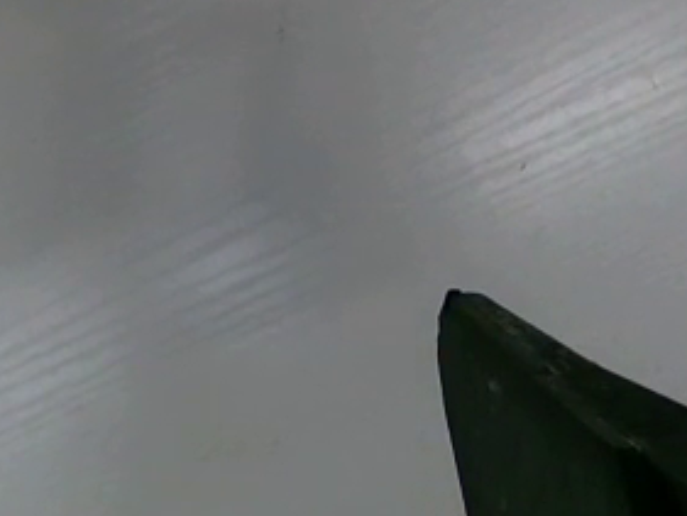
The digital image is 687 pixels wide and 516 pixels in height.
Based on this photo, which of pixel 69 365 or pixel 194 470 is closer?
pixel 69 365

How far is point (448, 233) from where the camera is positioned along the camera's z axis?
297mm

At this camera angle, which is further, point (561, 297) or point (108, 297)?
point (561, 297)

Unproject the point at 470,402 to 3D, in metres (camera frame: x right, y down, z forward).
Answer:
(0.017, 0.020, 0.136)

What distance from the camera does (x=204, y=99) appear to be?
0.260 meters

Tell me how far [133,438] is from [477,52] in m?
0.153

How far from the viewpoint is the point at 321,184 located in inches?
10.98

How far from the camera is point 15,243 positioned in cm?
25.6

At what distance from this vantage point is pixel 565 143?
30.0cm

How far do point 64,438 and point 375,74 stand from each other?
0.458 feet

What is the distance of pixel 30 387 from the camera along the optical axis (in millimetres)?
271

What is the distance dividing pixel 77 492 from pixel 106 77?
0.126m

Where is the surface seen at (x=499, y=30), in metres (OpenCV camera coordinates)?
(0.044, -0.066, 0.281)

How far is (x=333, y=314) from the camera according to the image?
0.294 m

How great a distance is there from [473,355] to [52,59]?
6.20 inches

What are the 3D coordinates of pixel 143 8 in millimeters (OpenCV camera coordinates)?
(-53, -66, 246)

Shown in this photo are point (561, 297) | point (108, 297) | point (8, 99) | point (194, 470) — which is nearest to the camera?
point (8, 99)

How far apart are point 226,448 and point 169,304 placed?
0.170ft

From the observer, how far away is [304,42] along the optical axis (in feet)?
0.864

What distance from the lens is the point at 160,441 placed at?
0.290 meters

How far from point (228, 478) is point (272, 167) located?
0.100m

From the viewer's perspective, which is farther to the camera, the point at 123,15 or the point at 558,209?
the point at 558,209

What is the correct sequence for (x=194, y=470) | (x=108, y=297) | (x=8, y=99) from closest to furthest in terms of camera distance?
1. (x=8, y=99)
2. (x=108, y=297)
3. (x=194, y=470)
